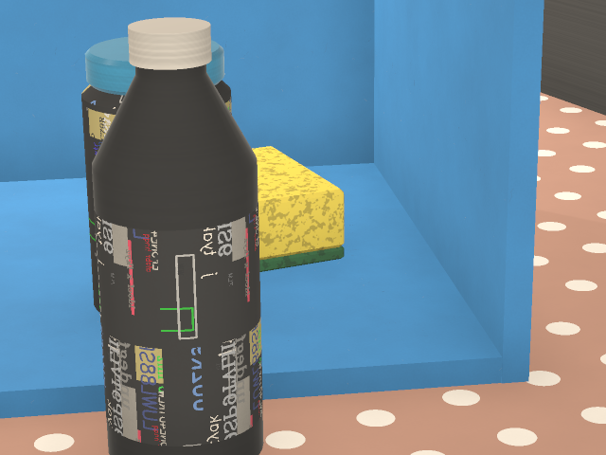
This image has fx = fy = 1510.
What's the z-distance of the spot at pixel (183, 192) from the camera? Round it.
54 cm.
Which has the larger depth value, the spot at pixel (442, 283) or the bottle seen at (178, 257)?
The spot at pixel (442, 283).
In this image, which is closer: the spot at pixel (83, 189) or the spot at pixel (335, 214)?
The spot at pixel (335, 214).
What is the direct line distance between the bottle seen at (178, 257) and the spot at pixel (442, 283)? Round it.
22 cm.
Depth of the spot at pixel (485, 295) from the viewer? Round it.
67 cm.
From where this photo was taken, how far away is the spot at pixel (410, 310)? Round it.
70 cm.
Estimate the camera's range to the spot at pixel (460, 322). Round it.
69 cm.
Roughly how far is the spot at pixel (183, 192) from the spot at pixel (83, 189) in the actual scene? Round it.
36 cm.
